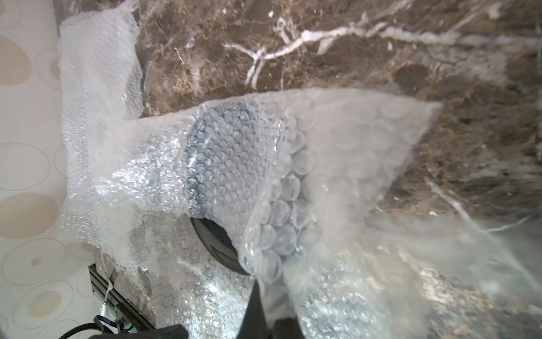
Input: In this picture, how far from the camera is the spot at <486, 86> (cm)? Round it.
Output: approximately 10 cm
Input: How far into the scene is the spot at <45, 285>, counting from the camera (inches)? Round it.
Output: approximately 20 in
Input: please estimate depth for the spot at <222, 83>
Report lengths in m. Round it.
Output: approximately 0.20 m
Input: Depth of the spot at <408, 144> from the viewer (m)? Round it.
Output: approximately 0.12 m
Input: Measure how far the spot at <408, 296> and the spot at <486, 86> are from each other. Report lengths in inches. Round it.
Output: approximately 5 in
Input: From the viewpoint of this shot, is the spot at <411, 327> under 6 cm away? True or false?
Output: false
